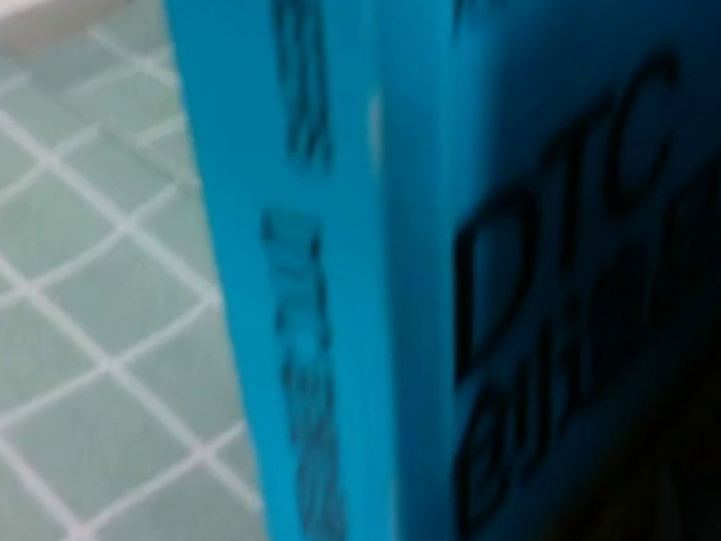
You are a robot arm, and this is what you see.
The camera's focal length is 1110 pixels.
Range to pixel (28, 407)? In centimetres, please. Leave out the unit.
35.9
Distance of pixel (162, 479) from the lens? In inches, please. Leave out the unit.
13.1
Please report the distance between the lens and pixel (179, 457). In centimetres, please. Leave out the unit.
33.9
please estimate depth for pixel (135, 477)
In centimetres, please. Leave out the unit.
33.6
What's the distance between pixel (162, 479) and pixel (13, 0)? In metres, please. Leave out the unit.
0.301
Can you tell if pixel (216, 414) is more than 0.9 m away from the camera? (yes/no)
no
